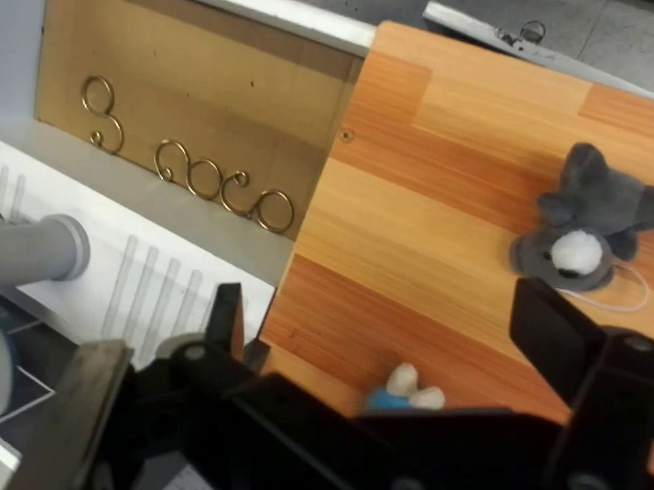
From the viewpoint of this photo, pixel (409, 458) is 76 mm away.
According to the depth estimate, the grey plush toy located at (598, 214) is 229 mm from the camera.
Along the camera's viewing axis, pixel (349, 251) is 296 mm out.
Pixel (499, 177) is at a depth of 263 mm.
